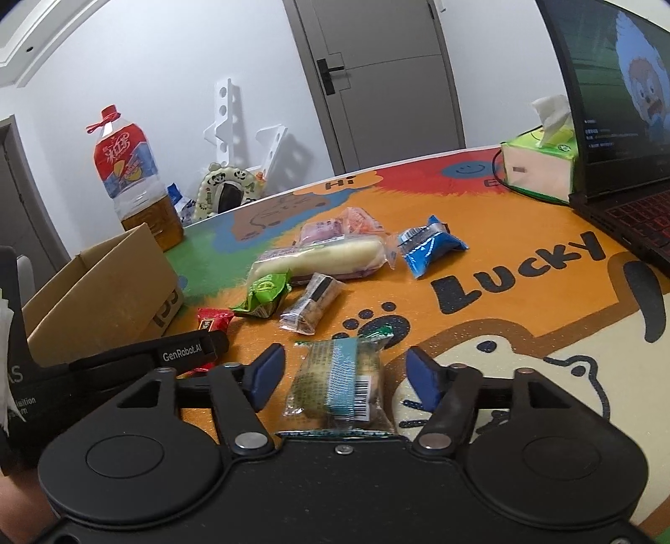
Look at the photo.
Looking at this photo, what's the depth of the desk seen at (523, 301)? (Use missing if it's out of view.)
Answer:
Approximately 0.193 m.
Is the blue packet further back in the scene than point (506, 341)? Answer yes or no. (Use missing if it's out of view.)
Answer:
yes
Is the green packet seen at (266, 295) more remote from the camera than point (265, 249)? Answer yes or no. (Use missing if it's out of view.)
Answer:
no
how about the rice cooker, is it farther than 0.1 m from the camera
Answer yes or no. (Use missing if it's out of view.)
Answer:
missing
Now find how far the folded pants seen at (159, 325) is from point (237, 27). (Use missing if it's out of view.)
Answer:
missing
